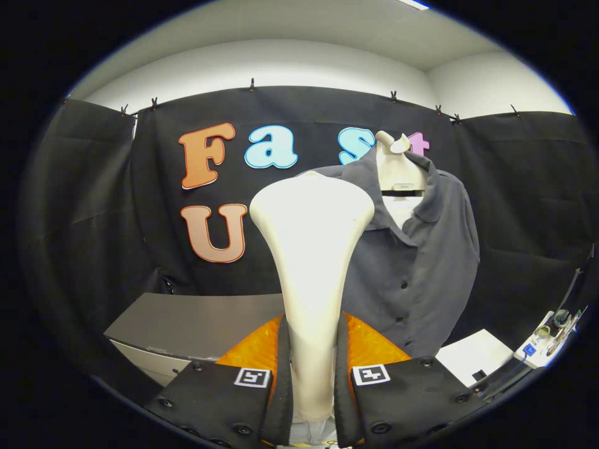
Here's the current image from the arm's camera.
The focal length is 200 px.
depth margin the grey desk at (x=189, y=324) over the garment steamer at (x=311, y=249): 30.7 cm
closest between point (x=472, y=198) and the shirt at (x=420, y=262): the shirt at (x=420, y=262)
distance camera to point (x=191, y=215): 89.5 cm
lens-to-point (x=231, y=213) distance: 91.8 cm
